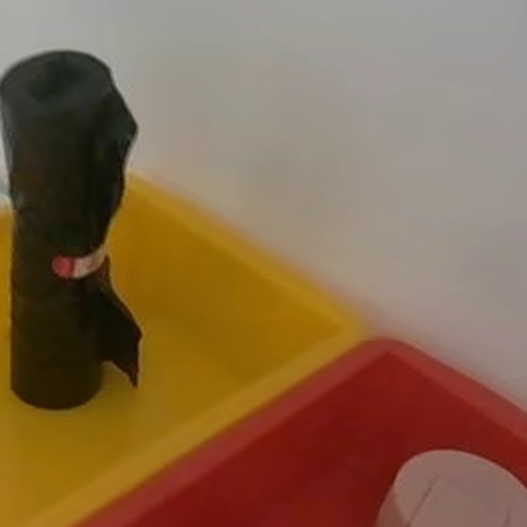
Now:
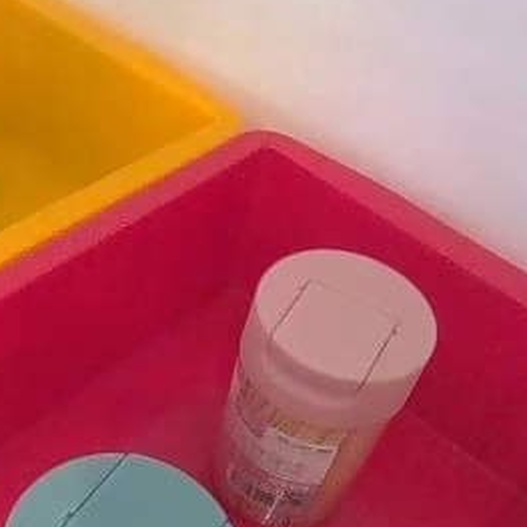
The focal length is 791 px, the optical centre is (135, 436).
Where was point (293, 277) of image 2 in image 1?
[422, 473]
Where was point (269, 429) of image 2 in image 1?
out of view
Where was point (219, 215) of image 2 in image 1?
[348, 406]
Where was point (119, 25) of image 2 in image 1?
[257, 239]
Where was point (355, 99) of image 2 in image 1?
[461, 314]
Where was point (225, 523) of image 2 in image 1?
out of view
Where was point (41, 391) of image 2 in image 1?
out of view
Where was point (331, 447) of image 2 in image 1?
out of view
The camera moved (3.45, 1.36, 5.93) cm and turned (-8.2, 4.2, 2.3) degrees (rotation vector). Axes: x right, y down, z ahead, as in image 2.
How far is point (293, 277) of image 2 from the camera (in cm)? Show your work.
Match in image 1: (422, 473)
Lens distortion: small
Without the rotation = (422, 473) rotated by (8.2, -4.2, -2.3) degrees = (358, 350)
Parallax in y = 350 - 277 = 73 px
Pixels from centre = 350 - 436 = -86 px
Depth = (focal length * move down - pixels from centre * move ahead) / parallax = (791 * 1.36 - (-86) * 5.93) / 73 = (1075.76 - (-509.98)) / 73 = 1585.74 / 73 = 21.7 cm
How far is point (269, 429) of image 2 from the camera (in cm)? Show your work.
Match in image 1: out of view, so can't triangulate
Estimated depth ≈ 22.0 cm
